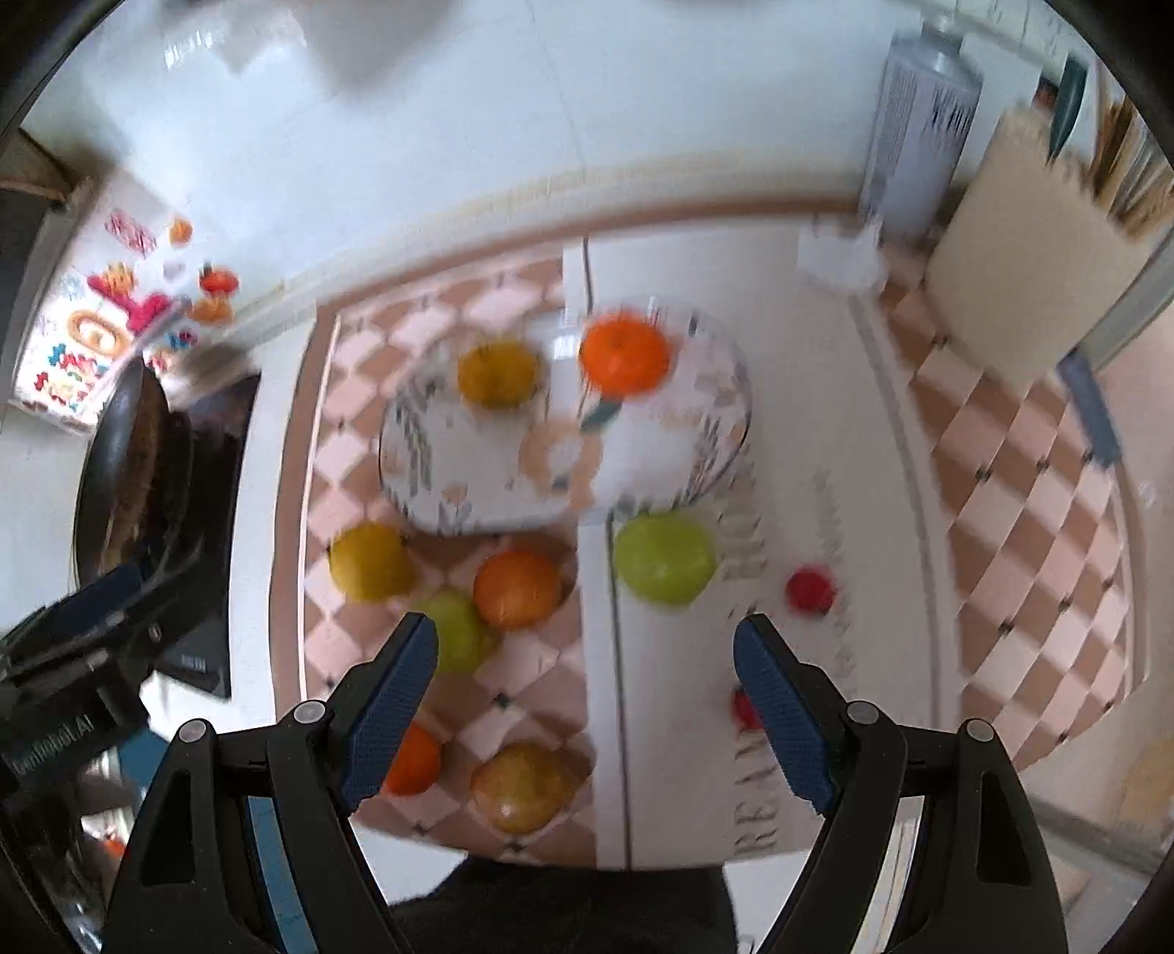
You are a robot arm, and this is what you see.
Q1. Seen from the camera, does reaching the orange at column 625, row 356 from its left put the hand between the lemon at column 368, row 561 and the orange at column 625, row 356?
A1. yes

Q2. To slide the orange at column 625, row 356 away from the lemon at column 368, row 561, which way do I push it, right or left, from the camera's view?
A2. right

